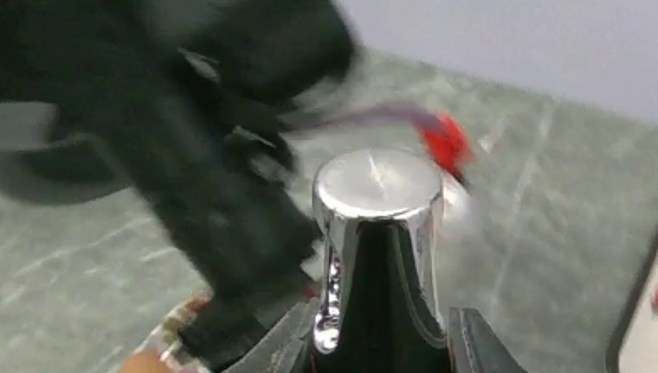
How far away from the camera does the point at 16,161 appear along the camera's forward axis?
0.731 meters

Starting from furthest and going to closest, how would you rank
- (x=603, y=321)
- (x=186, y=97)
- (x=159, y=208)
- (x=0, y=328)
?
(x=0, y=328) → (x=603, y=321) → (x=159, y=208) → (x=186, y=97)

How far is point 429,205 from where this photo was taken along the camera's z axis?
95 mm

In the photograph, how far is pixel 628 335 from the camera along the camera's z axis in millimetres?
477

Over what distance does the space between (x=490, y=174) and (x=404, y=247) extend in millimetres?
550

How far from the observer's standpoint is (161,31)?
0.300m

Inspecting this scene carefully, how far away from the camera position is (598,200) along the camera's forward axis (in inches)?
23.10

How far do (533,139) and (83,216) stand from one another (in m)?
0.404

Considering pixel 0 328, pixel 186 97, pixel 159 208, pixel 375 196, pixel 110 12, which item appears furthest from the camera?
pixel 0 328

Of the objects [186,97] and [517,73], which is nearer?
[186,97]

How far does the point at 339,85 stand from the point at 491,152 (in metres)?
0.347

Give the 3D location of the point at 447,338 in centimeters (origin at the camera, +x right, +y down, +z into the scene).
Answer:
(2.0, 2.5, 11.8)

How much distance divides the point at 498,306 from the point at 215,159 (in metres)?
0.288

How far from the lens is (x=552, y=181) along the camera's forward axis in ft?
2.002

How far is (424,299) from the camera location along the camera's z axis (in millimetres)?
102

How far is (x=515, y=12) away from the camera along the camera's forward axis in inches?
26.50

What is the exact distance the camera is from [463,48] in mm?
735

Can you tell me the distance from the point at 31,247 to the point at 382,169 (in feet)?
1.981

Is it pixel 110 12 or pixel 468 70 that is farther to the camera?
pixel 468 70

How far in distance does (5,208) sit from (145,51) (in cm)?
45.7

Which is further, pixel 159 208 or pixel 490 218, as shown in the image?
pixel 490 218

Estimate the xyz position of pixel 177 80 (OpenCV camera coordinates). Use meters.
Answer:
(-0.059, -0.042, 0.305)

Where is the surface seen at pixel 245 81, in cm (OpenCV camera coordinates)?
(-3.3, -4.3, 31.5)
